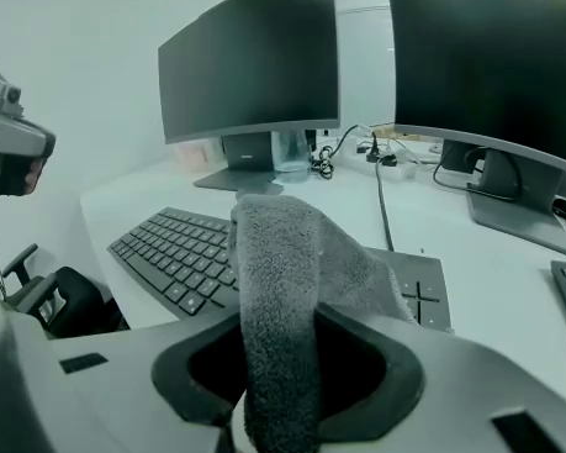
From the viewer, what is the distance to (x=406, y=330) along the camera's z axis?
2.62 inches

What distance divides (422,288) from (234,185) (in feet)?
1.307

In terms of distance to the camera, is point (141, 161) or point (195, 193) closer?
point (195, 193)

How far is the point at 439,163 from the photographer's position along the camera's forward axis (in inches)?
13.74

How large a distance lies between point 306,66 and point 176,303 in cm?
38.4

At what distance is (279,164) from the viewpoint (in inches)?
16.07

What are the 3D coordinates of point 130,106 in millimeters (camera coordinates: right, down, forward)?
(-928, -697, 809)

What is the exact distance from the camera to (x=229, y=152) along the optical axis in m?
0.519

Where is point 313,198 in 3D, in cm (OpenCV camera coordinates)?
(5.7, -5.3, 34.1)

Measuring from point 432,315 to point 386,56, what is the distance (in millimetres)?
2990

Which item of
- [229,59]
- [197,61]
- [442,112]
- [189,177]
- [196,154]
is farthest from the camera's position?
[196,154]

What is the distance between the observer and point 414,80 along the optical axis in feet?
0.724

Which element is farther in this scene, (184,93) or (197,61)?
(184,93)

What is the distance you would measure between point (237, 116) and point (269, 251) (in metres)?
0.374

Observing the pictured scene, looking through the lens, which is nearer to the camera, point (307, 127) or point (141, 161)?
point (307, 127)

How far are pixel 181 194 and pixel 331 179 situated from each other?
36.9cm

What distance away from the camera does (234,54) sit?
0.298 m

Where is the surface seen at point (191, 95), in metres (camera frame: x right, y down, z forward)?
(-0.241, -0.336, 0.393)

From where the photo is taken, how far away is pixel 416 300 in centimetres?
11.9

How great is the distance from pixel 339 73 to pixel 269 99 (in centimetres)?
13.9

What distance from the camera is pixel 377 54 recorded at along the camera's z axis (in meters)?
1.698

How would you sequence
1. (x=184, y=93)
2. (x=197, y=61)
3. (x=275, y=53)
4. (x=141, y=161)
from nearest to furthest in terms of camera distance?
(x=275, y=53) → (x=197, y=61) → (x=184, y=93) → (x=141, y=161)

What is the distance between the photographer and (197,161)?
748mm
